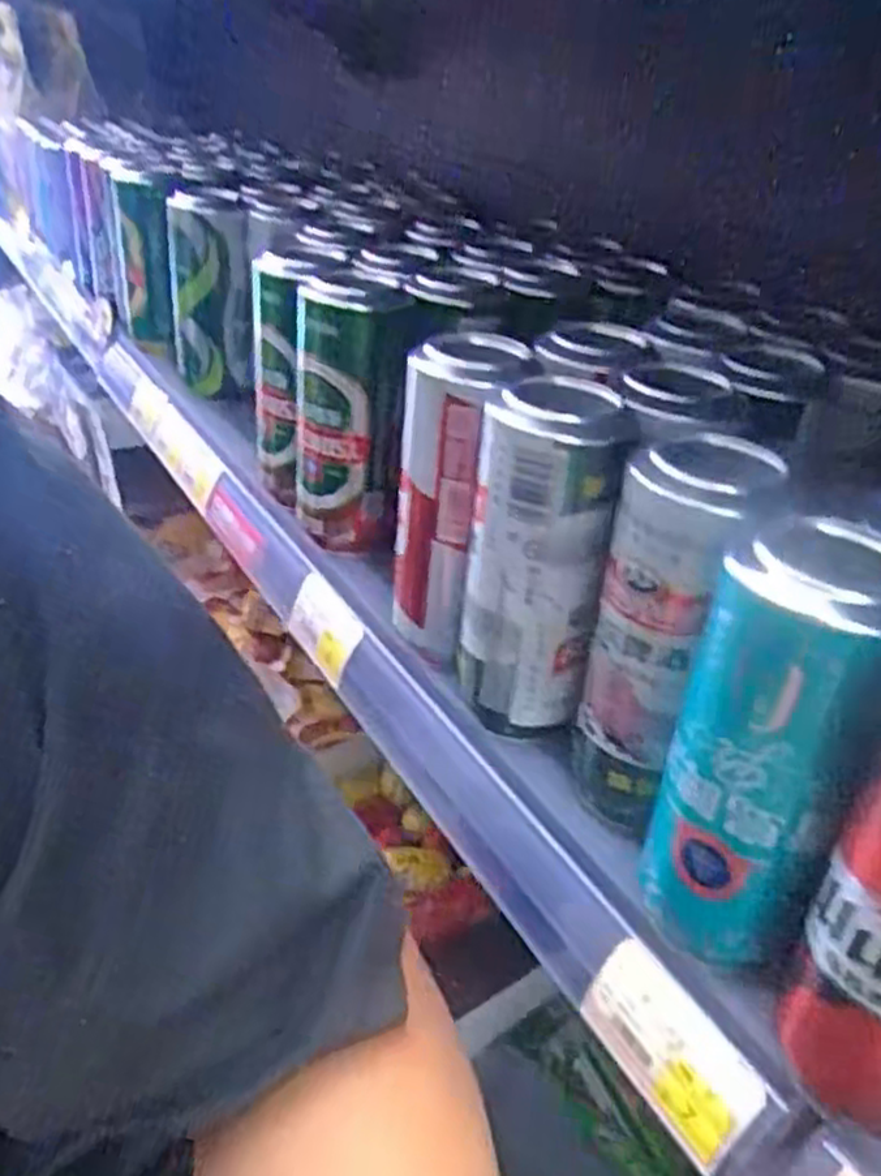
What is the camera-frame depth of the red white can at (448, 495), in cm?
45.0
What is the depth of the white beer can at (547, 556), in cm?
40.9
